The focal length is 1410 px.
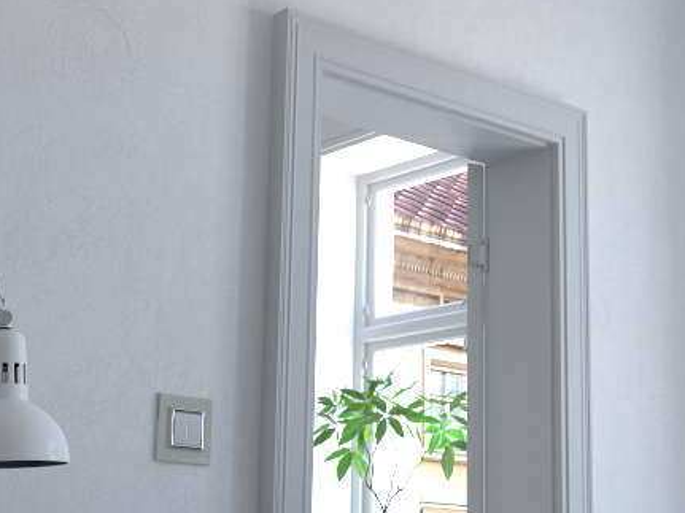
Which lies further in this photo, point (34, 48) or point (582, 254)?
point (582, 254)

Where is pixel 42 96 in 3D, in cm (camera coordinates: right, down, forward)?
(-56, -30, 260)

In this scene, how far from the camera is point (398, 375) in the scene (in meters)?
5.53

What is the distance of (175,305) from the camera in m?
2.72

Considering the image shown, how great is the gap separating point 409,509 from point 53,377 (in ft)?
9.95

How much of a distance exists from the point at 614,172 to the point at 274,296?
48.3 inches

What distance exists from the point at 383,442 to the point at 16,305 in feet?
10.5

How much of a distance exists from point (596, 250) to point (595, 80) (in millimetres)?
454

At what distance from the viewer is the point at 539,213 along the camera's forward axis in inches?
137

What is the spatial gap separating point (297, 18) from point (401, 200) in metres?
2.74

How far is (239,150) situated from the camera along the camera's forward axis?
9.46 feet

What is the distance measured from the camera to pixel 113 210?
8.73 feet

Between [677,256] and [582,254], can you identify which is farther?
[677,256]

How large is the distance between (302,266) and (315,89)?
0.38 metres

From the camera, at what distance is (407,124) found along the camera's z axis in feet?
10.9

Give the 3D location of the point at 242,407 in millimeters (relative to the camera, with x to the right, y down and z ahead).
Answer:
(-199, 299, 2782)

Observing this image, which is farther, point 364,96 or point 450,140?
point 450,140

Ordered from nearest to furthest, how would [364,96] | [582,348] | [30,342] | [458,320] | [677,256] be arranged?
[30,342] < [364,96] < [582,348] < [677,256] < [458,320]

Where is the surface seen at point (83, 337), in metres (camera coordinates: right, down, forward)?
(-0.48, 0.15, 2.57)

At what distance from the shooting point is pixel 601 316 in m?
3.55

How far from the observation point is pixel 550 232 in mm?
3445

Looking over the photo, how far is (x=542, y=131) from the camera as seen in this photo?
3.45 metres

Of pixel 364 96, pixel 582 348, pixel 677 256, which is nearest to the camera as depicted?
pixel 364 96
